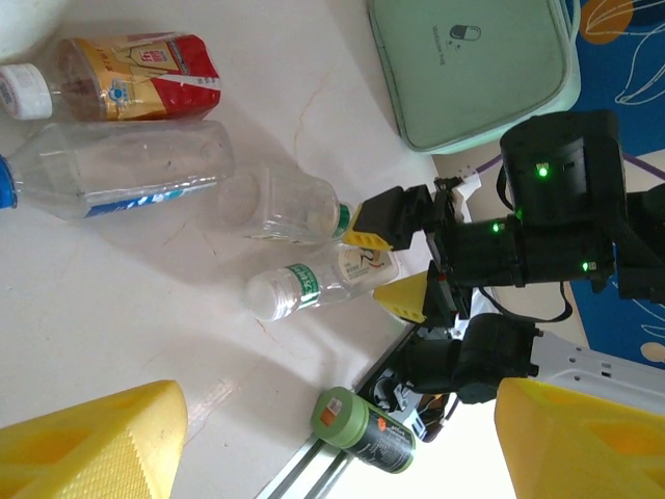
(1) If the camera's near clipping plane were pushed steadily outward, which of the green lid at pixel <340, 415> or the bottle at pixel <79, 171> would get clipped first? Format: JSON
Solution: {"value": "the bottle"}
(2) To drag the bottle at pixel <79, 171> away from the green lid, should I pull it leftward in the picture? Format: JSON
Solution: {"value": "yes"}
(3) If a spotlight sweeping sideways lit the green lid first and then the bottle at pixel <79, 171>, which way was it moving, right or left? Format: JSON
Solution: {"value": "left"}
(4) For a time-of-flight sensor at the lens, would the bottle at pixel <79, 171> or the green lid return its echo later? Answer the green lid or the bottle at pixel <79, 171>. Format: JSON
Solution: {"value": "the green lid"}
